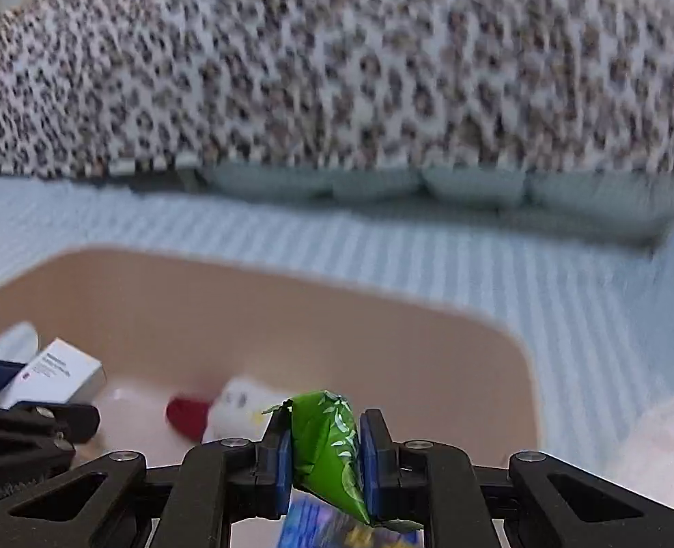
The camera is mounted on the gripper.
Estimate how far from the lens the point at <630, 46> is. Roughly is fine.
Its depth is about 48 cm.
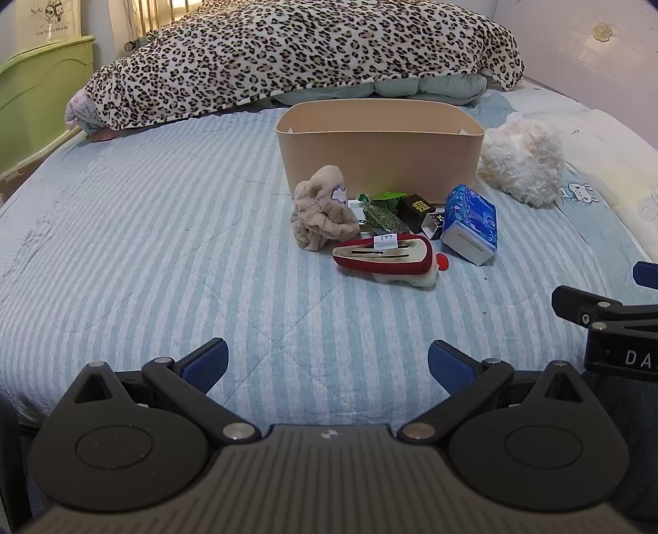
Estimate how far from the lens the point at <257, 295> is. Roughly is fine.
Its depth is about 32 cm.
